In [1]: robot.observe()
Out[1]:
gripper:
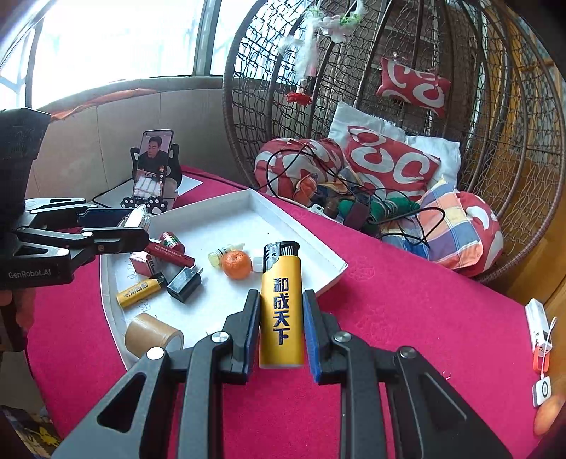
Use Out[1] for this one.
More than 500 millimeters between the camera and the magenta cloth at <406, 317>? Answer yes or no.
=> No
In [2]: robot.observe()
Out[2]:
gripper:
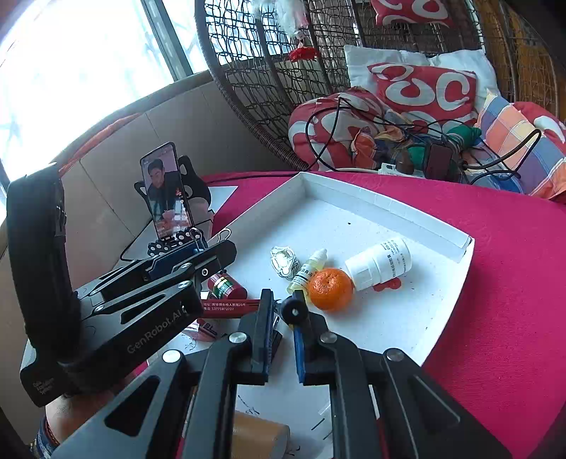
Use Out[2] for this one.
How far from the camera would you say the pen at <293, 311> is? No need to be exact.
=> ~90 millimeters
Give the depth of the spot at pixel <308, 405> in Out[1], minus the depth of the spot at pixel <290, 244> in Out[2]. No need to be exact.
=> -96 millimeters
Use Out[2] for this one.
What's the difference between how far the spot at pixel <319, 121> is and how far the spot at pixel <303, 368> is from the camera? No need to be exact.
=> ~292 millimeters
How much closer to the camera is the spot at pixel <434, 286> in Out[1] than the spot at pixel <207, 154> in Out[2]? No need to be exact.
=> 248 millimeters
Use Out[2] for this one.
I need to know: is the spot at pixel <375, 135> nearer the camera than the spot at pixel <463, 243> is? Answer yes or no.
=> No
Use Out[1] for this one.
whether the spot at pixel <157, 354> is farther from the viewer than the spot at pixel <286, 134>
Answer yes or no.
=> No
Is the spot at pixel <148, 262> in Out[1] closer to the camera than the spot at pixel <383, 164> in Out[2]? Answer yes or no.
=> Yes
